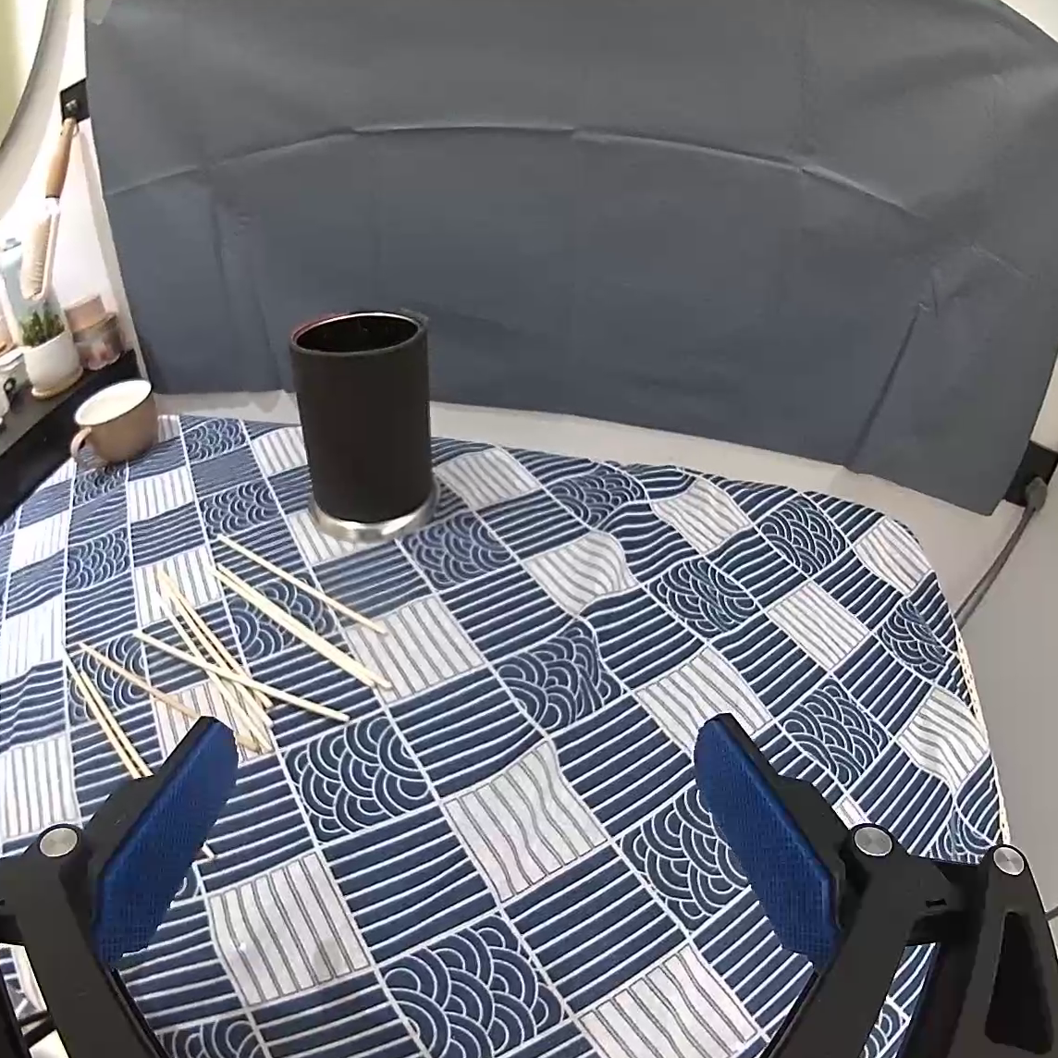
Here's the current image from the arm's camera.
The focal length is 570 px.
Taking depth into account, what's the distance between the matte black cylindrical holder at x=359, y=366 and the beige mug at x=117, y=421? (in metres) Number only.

0.344

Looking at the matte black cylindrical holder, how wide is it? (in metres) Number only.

0.101

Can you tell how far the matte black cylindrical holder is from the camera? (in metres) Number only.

0.381

